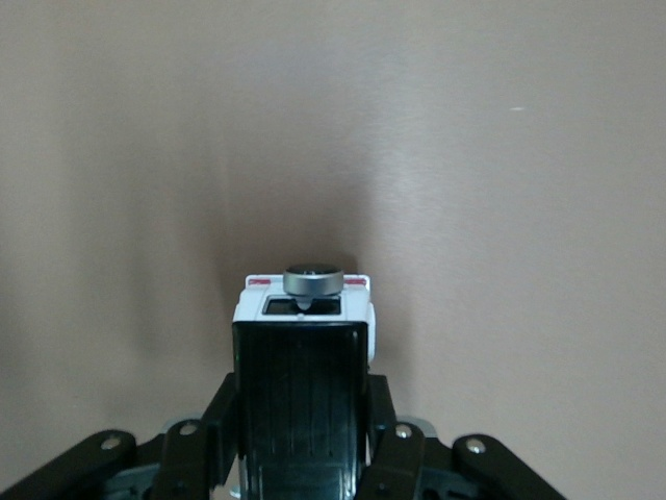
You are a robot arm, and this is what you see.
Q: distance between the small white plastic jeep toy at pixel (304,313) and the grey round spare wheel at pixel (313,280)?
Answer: Around 1.1 centimeters.
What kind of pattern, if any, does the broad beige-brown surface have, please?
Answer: None, it's plain
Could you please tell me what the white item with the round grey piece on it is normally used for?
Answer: Playing with, as a toy
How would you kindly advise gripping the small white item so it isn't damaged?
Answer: Gently, by its sides
